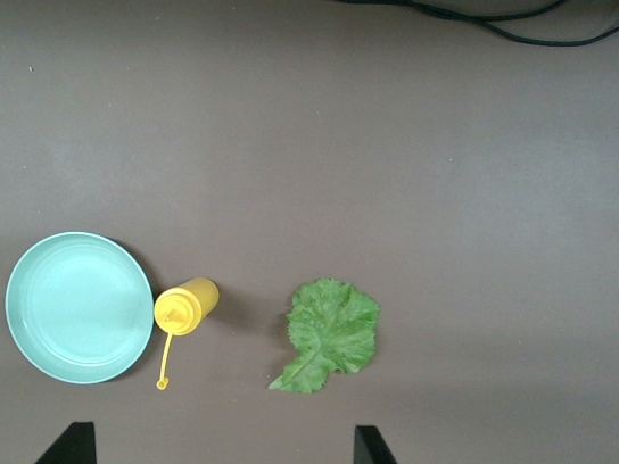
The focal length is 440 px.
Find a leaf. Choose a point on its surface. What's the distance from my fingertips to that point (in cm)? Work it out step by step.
Where the fingertips would meet: pixel (228, 435), depth ~ 16.4 cm
Leaf: pixel (331, 317), depth ~ 55.4 cm
Ahead = object depth - fingertip depth = 55.4 - 16.4 = 39.0 cm
Right of the fingertips ~ 10.4 cm
Down from the fingertips ~ -0.6 cm
Total distance = sqrt(ahead**2 + right**2 + down**2) = sqrt(39.0**2 + 10.4**2 + (-0.6)**2) = 40.4 cm
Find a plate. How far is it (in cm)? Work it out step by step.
Location: (79, 301)
Opposite edges: (79, 232), (79, 382)
Span in the image = 382 - 232 = 150 px
Real span ~ 19.6 cm
Distance from the camera = focal length * real span / span in the image = 440 * 19.6 / 150 = 57.5 cm
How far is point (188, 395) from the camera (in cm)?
59.0
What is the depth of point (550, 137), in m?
0.524
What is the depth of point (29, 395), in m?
0.608
